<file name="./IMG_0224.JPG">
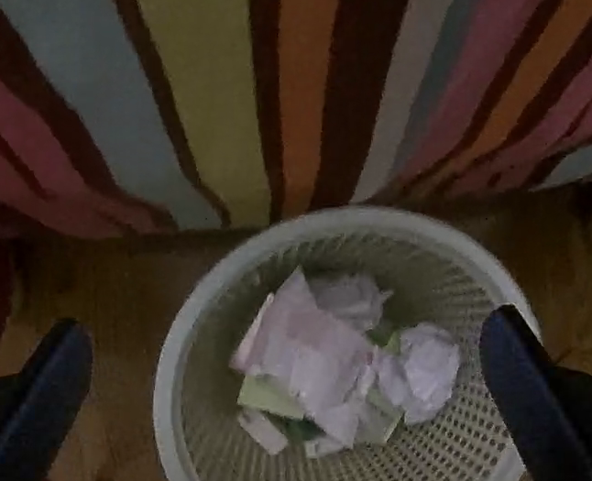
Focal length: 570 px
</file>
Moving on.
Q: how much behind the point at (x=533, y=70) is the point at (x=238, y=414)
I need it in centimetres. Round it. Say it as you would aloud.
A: Twenty-nine centimetres.
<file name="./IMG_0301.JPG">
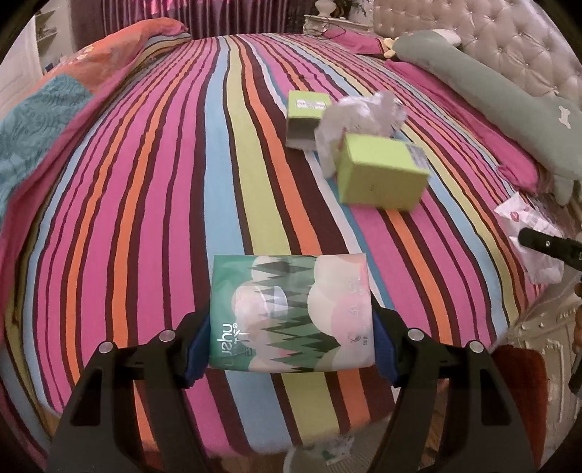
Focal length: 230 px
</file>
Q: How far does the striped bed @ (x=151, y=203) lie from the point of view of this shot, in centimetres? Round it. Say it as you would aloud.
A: Twenty centimetres.
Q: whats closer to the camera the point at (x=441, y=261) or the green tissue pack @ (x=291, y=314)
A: The green tissue pack @ (x=291, y=314).
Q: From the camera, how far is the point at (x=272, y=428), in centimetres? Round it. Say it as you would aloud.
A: Twelve centimetres.
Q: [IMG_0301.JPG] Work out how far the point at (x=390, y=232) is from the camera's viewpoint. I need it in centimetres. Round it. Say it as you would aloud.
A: Twenty centimetres.
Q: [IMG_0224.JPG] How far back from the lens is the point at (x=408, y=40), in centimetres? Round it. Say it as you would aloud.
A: Seventeen centimetres.
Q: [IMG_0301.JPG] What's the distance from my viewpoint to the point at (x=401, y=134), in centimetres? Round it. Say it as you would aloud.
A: Thirty-one centimetres.
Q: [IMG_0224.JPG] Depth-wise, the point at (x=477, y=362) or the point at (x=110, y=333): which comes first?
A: The point at (x=477, y=362).
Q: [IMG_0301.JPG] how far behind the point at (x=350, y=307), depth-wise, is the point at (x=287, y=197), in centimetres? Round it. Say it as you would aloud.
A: Thirteen centimetres.
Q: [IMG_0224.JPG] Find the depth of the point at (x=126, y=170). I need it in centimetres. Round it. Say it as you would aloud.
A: Twenty-four centimetres.
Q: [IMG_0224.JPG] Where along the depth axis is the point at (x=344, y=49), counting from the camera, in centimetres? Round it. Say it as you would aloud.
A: Seventeen centimetres.
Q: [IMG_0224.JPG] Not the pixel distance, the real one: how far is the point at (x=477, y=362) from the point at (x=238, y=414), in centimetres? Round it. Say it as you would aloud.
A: Twenty-one centimetres.
